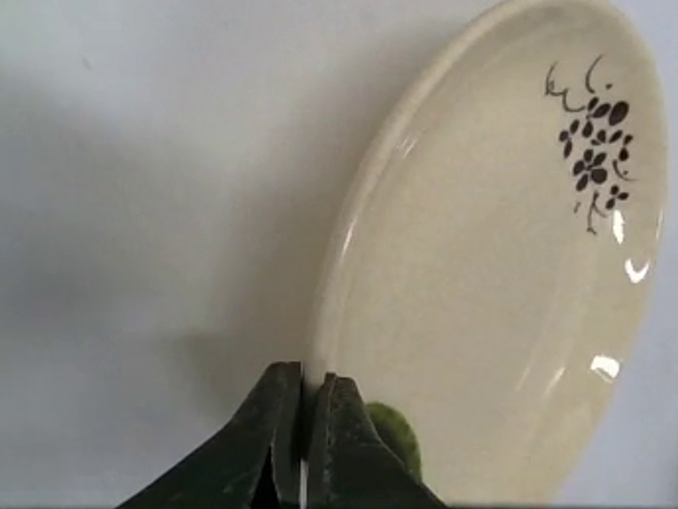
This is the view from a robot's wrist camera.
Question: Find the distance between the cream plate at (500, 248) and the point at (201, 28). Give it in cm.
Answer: It comes to 9.3 cm.

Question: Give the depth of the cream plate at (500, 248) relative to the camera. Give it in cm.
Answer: Maybe 20.4 cm.

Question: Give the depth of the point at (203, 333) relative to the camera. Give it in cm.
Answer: That's 17.7 cm.

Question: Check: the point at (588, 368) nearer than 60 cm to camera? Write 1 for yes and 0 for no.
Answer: 1

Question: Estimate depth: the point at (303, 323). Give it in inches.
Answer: Roughly 7.5 in from the viewpoint.

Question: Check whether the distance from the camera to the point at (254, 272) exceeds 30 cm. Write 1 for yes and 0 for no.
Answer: 0

